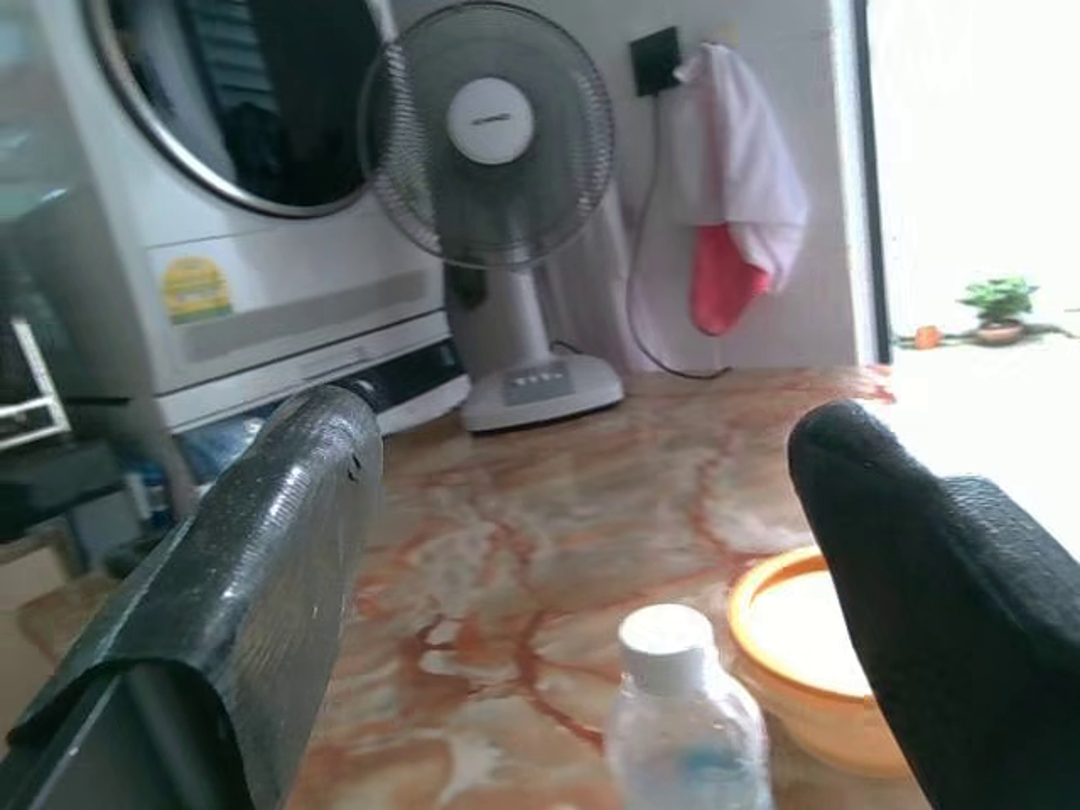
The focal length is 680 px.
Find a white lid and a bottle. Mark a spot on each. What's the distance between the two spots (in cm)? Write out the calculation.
White lid: pixel (665, 640), depth ≈ 21.8 cm
Bottle: pixel (684, 741), depth ≈ 21.5 cm
Difference in the image plane ≈ 3.2 cm
Depth difference = 21.8 - 21.5 = 0.3 cm
Total distance = sqrt(difference in the image plane^2 + depth difference^2) = sqrt(3.2^2 + 0.3^2) = 3.2 cm
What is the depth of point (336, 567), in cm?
8.3
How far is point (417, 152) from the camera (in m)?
0.895
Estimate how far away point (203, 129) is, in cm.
96.6
